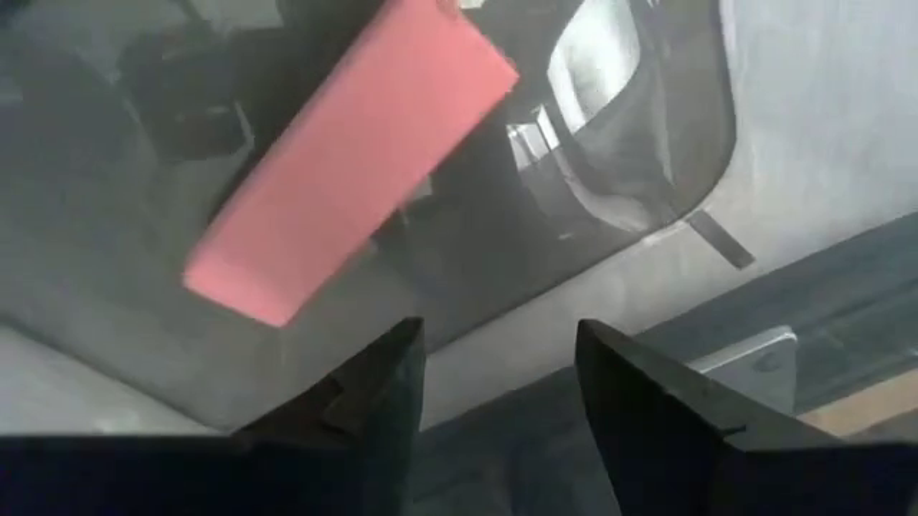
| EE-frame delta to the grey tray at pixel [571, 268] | Right: 2.3 cm; up: 0.4 cm; forward: 3.5 cm |
